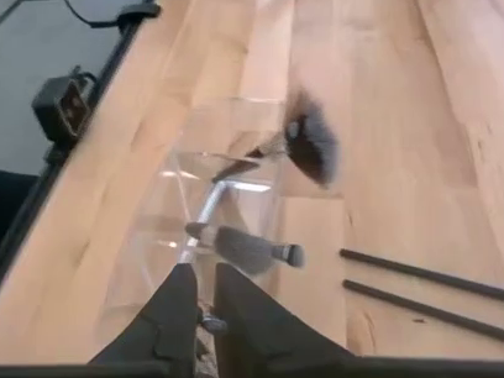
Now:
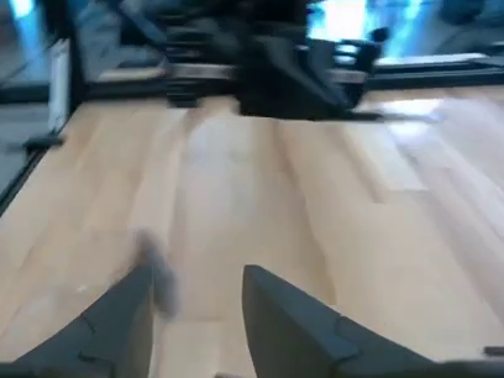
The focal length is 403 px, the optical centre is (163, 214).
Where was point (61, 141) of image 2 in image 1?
[157, 10]
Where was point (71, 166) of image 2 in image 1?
[170, 37]
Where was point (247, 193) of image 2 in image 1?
[373, 64]
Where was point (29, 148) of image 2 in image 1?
[122, 20]
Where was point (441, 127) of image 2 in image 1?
out of view
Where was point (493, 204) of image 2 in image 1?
out of view
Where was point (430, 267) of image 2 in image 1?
out of view
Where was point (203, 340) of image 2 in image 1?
[325, 215]
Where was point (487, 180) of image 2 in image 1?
out of view
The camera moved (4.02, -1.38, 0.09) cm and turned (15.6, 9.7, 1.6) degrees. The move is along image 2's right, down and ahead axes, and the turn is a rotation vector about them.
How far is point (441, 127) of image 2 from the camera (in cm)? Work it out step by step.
In image 1: out of view, so can't triangulate
Depth by eye ≈ 53.8 cm
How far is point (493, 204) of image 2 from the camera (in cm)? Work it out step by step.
In image 1: out of view, so can't triangulate
Depth by eye ≈ 39.7 cm
